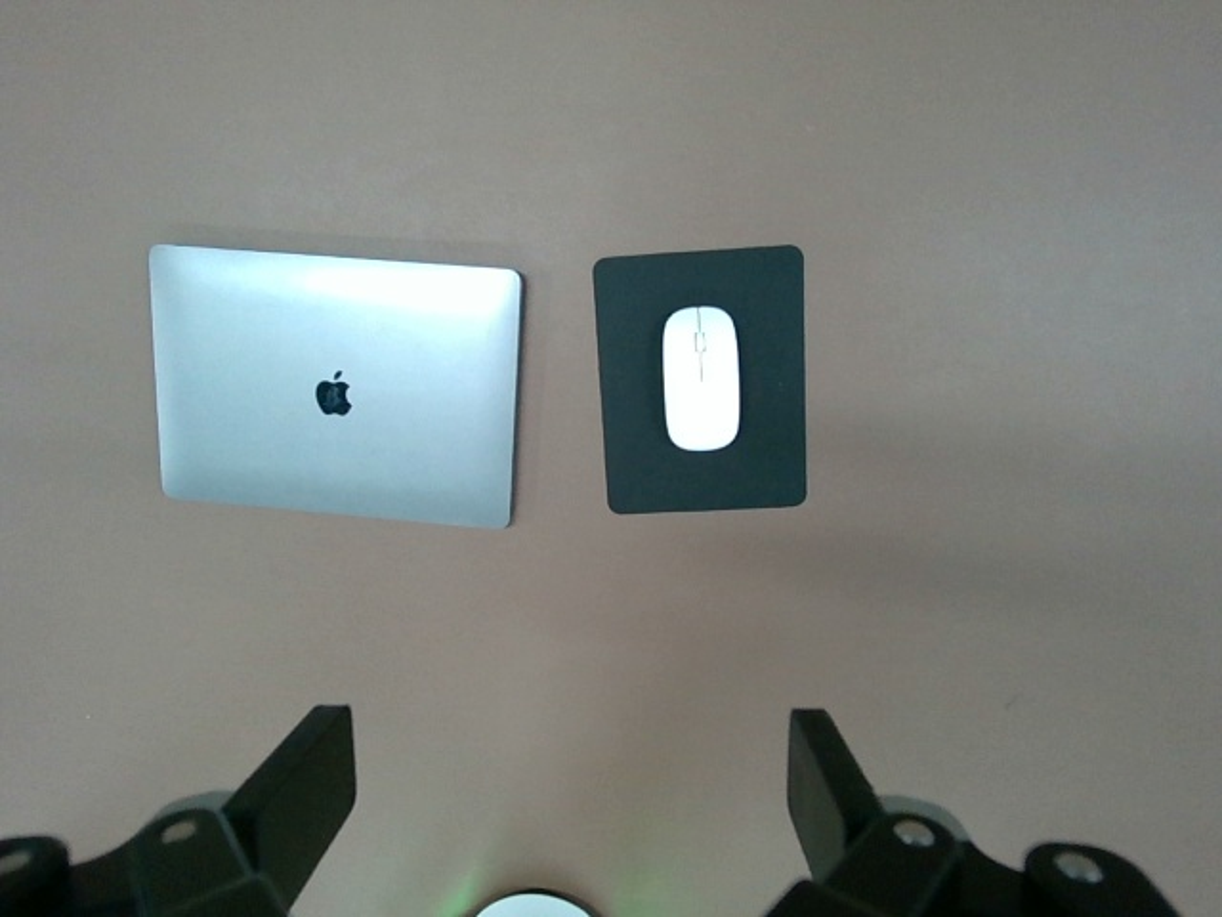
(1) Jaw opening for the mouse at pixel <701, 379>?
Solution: 5.8 cm
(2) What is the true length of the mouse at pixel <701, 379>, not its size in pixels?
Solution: 11.1 cm
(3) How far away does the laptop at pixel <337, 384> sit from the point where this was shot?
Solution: 61.0 cm
